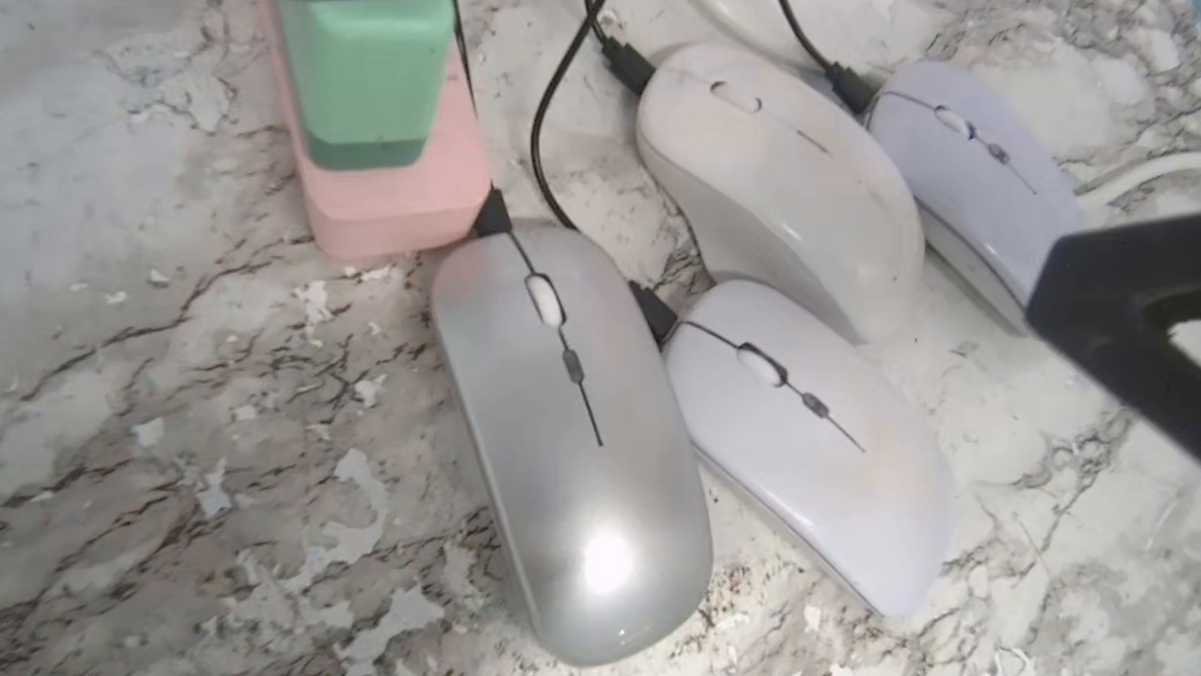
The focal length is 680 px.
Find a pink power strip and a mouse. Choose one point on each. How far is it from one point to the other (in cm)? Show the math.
Pink power strip: pixel (379, 213), depth ≈ 16.0 cm
Mouse: pixel (569, 406), depth ≈ 16.8 cm
Offset in the image plane ≈ 6.2 cm
Depth offset = 16.8 − 16.0 = 0.8 cm
Total distance = √(offset in the image plane² + depth offset²) = √(6.2² + 0.8²) = 6.3 cm
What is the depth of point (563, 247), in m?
0.182
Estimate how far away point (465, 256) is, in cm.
17.4
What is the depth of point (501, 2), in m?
0.212
